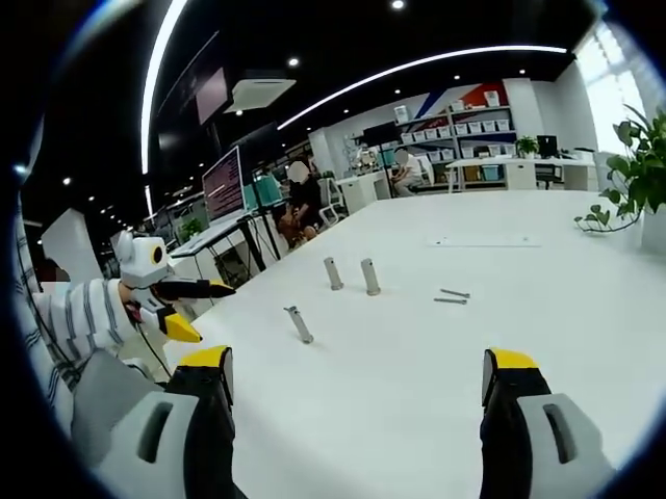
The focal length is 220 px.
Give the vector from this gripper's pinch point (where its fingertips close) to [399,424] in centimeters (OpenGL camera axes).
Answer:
(4.5, -10.1, -3.5)

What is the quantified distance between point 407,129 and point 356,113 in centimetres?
154.3

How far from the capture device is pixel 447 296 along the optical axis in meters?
0.319

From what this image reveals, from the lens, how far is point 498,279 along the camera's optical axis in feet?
1.011

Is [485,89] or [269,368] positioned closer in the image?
[269,368]

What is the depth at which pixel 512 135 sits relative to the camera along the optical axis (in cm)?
315.8

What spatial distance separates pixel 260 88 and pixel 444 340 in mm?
3416

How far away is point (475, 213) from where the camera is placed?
62.5cm

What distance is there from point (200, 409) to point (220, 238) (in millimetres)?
642

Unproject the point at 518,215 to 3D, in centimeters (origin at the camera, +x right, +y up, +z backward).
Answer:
(51.2, 11.6, -50.8)

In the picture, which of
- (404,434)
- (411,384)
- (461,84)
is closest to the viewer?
(404,434)

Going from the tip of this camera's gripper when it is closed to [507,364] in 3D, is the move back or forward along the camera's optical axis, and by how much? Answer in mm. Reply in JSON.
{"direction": "back", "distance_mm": 31}

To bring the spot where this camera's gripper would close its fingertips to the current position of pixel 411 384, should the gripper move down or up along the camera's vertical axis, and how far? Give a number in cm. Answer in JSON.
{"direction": "down", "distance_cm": 7.8}

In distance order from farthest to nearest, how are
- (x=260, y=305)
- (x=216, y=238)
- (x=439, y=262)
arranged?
(x=216, y=238)
(x=260, y=305)
(x=439, y=262)

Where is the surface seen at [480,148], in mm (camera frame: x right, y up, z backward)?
(2894, 2325, -3779)

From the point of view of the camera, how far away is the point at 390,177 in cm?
391.5

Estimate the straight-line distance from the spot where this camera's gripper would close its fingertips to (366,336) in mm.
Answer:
178

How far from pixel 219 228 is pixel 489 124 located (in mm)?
5118

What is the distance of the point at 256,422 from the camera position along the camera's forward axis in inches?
7.38

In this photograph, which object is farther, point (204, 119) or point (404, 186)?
point (404, 186)

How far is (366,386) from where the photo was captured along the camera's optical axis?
0.217 metres

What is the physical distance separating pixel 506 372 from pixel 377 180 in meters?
4.045

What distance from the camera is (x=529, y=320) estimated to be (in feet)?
0.681

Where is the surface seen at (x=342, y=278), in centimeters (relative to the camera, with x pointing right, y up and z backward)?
(-1.0, -5.1, -47.5)

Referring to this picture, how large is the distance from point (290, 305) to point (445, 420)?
1.159 ft

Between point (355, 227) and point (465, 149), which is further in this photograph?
point (465, 149)

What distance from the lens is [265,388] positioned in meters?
0.240
